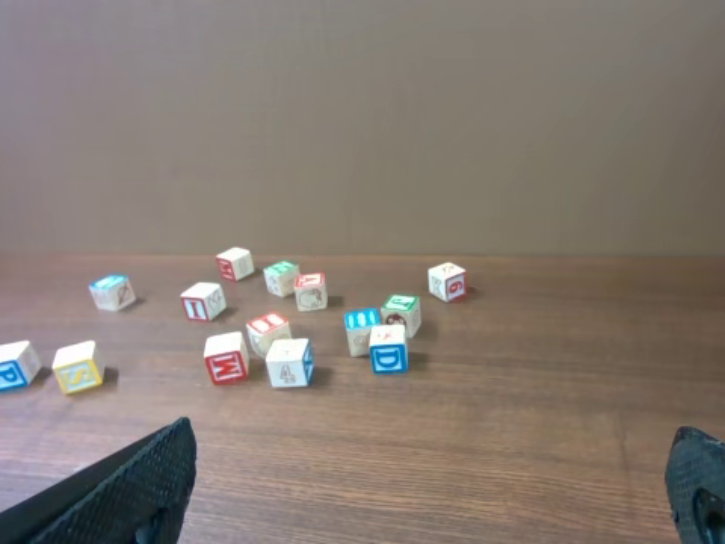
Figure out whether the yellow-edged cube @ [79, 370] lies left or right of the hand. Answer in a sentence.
In the photo, the yellow-edged cube @ [79, 370] is found to the left of the gripper.
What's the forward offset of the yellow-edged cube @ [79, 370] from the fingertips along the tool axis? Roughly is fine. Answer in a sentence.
The forward offset of the yellow-edged cube @ [79, 370] from the gripper's fingertips along the tool axis is 11 in.
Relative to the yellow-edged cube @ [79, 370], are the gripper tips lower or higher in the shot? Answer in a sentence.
In the shot, the gripper tips appear lower than the yellow-edged cube @ [79, 370].
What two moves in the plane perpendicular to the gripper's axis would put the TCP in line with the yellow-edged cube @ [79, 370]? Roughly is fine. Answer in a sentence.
It's 12 in left and 7 in down in the gripper's frame.
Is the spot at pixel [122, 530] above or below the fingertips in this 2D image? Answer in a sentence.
The spot at pixel [122, 530] appears below the fingertips in the 2D image.
